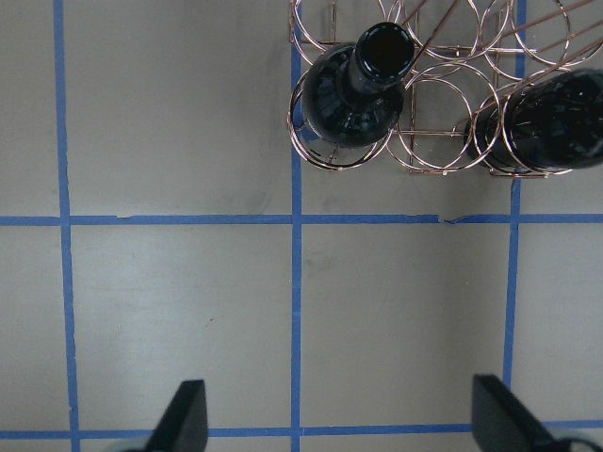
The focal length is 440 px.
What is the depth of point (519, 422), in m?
0.114
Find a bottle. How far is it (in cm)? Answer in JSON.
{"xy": [352, 98], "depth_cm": 26.8}
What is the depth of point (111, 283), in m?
0.467
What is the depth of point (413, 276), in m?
0.477
